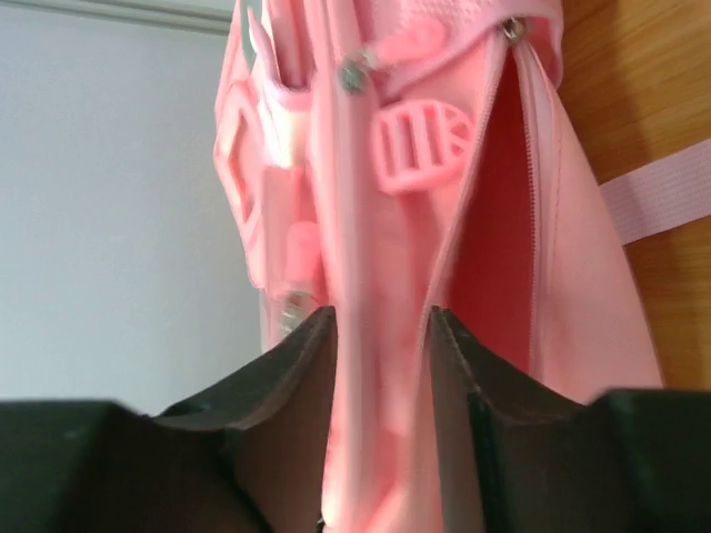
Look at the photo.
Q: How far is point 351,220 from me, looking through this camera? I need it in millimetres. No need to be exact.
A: 133
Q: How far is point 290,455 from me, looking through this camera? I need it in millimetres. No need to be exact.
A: 83
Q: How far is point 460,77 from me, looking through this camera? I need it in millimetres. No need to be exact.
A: 139
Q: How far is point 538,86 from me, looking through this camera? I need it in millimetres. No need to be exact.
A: 141
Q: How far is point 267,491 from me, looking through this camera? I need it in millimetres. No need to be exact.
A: 68
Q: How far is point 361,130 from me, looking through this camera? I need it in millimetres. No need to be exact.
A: 136
